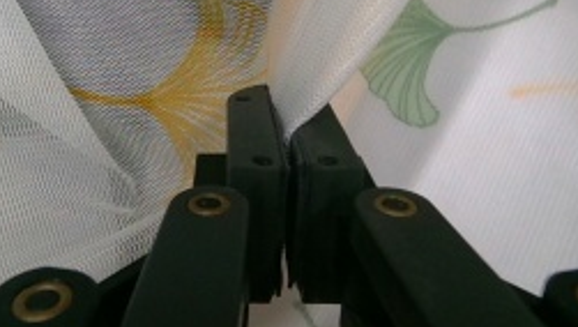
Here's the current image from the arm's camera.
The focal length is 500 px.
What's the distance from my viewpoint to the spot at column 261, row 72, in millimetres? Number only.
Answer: 121
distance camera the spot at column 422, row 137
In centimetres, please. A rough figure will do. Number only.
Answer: 14
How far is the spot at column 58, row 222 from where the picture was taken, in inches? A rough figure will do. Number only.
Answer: 5
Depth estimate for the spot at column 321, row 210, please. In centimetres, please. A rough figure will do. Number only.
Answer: 8
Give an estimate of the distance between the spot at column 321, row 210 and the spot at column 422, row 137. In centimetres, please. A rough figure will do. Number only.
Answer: 7
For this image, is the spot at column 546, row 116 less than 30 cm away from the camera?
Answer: Yep.
